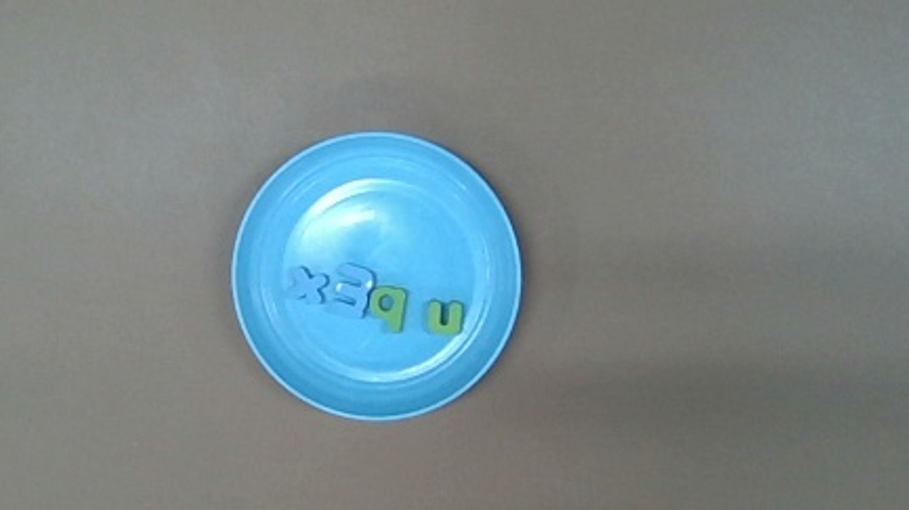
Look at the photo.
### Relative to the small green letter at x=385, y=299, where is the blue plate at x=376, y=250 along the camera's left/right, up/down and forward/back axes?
left 0.6 centimetres / up 3.4 centimetres / back 0.1 centimetres

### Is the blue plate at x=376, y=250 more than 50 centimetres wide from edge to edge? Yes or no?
no

